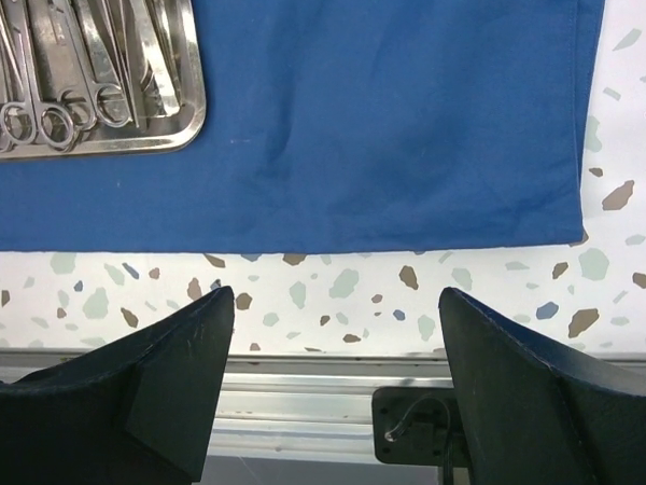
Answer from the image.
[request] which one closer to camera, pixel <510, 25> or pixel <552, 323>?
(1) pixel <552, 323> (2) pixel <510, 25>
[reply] (2)
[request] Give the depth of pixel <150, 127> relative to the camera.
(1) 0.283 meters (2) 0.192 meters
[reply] (1)
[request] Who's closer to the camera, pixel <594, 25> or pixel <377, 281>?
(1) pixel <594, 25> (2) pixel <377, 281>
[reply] (1)
